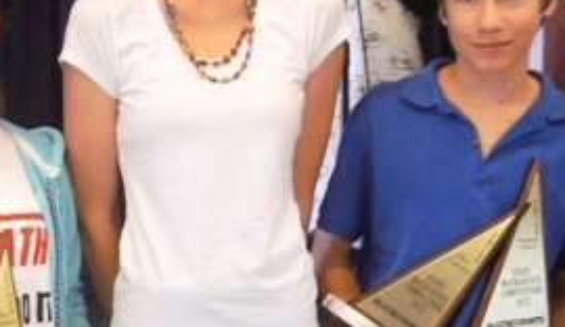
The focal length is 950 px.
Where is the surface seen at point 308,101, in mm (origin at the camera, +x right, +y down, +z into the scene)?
(38, -92, 1413)

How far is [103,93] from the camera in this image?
130 centimetres

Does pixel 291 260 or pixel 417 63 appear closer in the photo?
pixel 291 260

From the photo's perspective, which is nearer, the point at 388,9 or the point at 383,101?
the point at 383,101

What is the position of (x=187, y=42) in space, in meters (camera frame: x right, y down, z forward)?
(-0.13, -0.16, 1.29)

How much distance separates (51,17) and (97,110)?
6.67ft

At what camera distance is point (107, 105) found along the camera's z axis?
131cm

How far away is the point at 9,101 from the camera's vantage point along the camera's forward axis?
3.24m

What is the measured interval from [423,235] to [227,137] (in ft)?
1.03

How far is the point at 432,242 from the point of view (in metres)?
1.34

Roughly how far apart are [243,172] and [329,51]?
0.24 meters

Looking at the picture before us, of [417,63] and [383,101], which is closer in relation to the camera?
[383,101]

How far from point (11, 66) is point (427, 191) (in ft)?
7.27

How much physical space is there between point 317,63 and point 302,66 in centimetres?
5

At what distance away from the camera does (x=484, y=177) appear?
1326 mm

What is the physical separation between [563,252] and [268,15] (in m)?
0.56

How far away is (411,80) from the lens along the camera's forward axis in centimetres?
141

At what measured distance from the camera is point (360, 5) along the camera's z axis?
2.72 m

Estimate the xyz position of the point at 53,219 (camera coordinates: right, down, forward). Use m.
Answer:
(-0.31, 0.08, 1.28)

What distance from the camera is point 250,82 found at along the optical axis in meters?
1.28

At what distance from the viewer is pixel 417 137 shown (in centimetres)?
137
